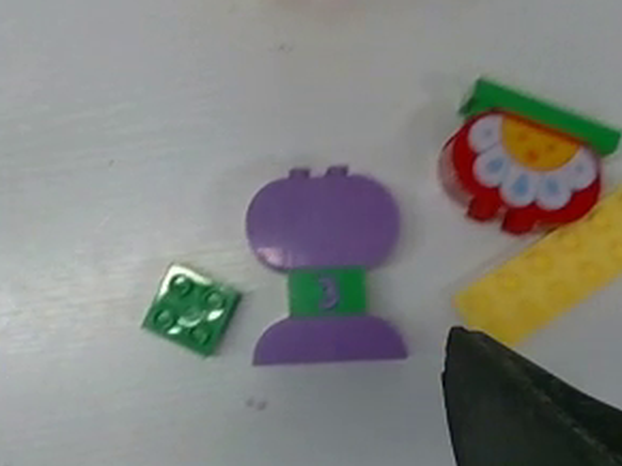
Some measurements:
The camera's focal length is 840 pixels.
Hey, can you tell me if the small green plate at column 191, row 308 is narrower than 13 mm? No
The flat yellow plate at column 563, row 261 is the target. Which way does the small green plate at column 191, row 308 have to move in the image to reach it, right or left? Right
